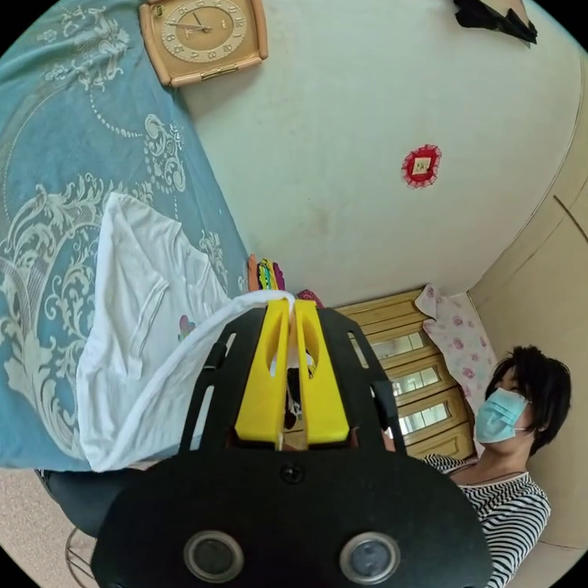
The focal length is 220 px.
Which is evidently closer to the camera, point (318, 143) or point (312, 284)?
point (318, 143)

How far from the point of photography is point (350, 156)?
120.3cm

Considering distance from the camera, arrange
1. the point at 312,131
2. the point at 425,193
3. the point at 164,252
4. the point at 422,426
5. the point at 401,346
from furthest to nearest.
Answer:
the point at 401,346, the point at 422,426, the point at 425,193, the point at 312,131, the point at 164,252

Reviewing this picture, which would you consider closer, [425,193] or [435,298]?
[425,193]

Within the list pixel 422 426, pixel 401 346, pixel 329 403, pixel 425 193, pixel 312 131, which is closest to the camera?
pixel 329 403

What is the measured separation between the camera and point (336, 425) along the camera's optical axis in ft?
0.199

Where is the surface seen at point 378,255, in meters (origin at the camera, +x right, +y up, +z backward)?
(0.864, 0.399, -2.115)

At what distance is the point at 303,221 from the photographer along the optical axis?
1.612 metres

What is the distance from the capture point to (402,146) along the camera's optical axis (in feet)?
3.764

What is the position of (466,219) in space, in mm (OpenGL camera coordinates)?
(1753, 792, -1752)

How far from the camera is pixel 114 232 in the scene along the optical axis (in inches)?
13.49

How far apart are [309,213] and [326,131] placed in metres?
0.609

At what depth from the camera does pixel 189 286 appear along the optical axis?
66.4cm

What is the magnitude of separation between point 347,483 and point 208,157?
1391 millimetres

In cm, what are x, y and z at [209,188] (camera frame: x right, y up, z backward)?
(-43.9, 55.9, -102.0)

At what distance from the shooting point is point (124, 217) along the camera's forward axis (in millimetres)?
376

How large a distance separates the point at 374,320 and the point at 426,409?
1335mm

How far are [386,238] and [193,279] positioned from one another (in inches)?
70.03

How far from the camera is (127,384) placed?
298mm

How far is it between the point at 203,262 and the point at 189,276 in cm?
15.6

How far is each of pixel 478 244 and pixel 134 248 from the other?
10.607ft

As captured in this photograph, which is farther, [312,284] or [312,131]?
[312,284]

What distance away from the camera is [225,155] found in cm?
106.7
